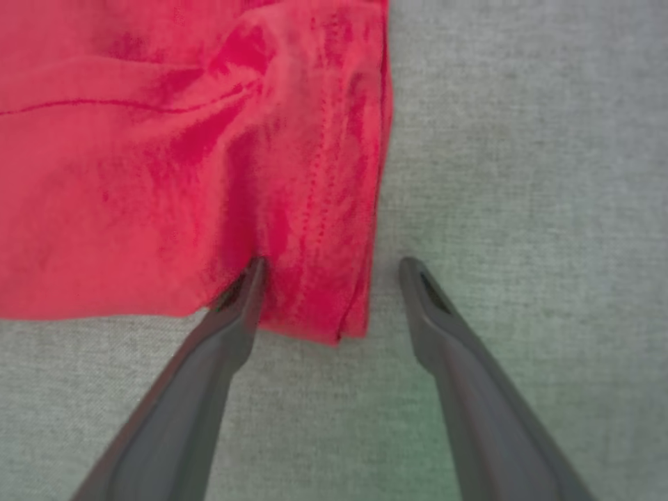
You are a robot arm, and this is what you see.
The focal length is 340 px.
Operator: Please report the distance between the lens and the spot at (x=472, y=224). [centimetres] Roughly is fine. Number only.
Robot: 10
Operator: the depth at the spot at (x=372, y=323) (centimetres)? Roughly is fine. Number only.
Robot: 10
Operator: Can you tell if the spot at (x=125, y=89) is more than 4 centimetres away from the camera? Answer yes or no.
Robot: Yes.
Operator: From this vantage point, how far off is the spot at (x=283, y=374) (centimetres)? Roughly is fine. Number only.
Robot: 10
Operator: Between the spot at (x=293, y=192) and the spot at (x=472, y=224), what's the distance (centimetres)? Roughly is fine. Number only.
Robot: 5
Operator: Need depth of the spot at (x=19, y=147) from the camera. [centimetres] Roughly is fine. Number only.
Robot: 10
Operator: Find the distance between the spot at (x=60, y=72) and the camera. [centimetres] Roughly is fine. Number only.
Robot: 9
